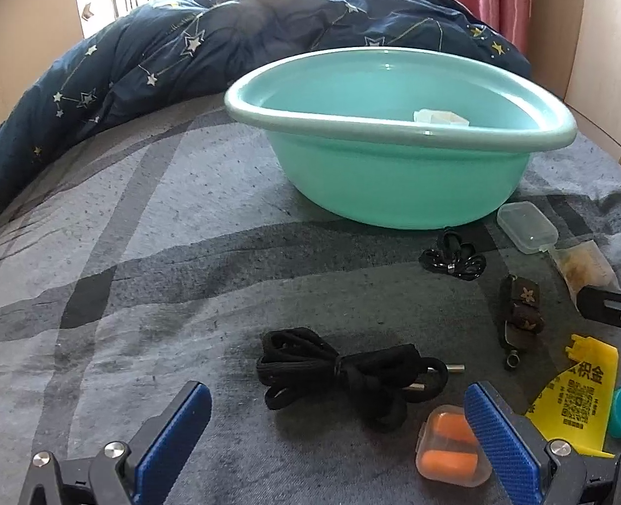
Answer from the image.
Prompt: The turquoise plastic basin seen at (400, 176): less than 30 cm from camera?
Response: yes

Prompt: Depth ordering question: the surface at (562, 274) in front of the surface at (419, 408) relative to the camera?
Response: no

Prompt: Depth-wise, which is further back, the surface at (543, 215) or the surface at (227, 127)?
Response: surface at (227, 127)

